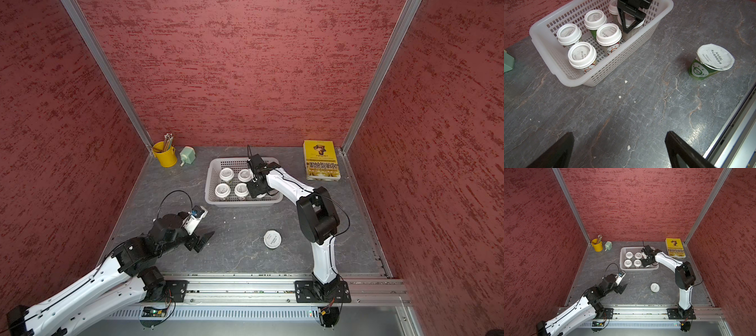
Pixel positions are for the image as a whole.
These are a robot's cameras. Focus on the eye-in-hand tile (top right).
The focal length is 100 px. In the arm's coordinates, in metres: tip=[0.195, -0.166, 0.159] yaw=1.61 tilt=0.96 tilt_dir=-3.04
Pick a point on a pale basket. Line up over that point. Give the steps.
Pale basket: pixel (543, 46)
Where the gripper would land: (626, 135)
Error right in the picture ≈ -0.197 m
Error up in the picture ≈ 0.188 m
Picture right, in the arm's axes = (cos(yaw), sin(yaw)) = (cos(1.61), sin(1.61)) = (-0.039, 0.999)
Picture up, in the arm's axes = (-sin(yaw), cos(yaw)) = (-0.999, -0.039)
Move = error right * picture right + error up * picture up = -0.197 * (-0.039, 0.999) + 0.188 * (-0.999, -0.039) = (-0.180, -0.204) m
Goal = tip + move = (0.195, -0.166) + (-0.180, -0.204) = (0.015, -0.370) m
Distance to move = sqrt((-0.180)^2 + (-0.204)^2) = 0.272 m
Lined up before the move (within 0.02 m)? 0.272 >= 0.02, so no
